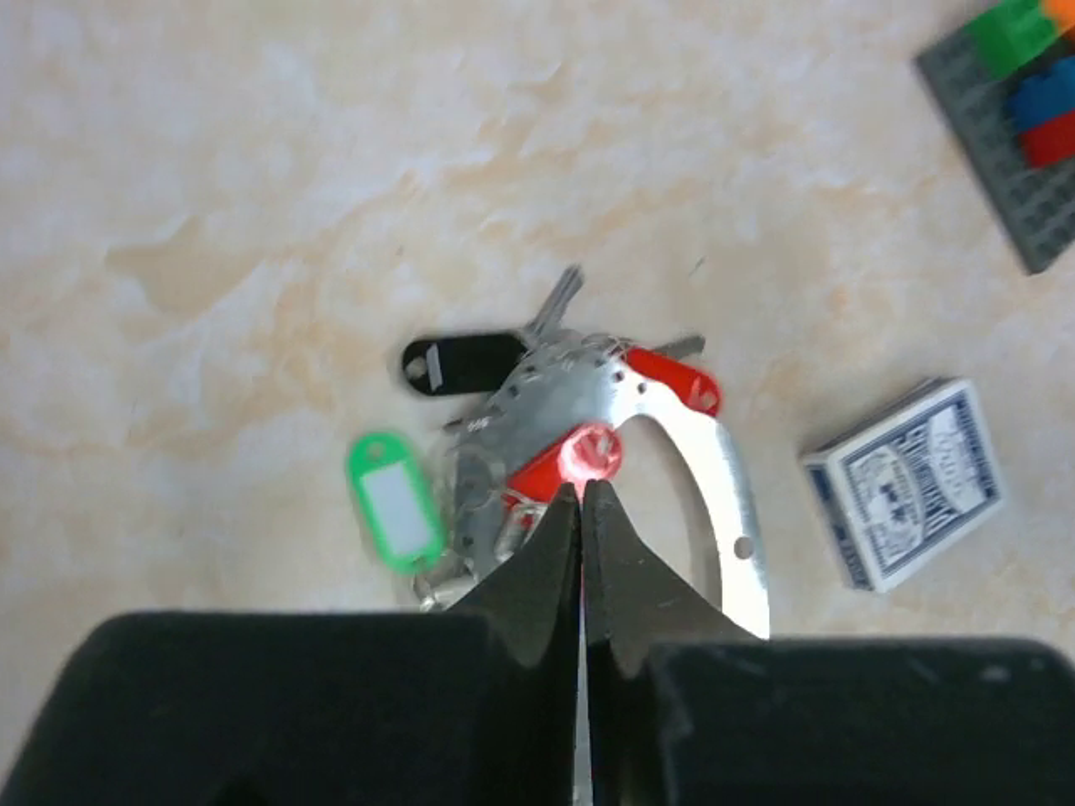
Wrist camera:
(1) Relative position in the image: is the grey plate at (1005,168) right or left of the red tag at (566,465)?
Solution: Right.
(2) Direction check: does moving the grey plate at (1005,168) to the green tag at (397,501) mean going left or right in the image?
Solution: Left.
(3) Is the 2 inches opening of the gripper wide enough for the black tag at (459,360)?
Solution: Yep.
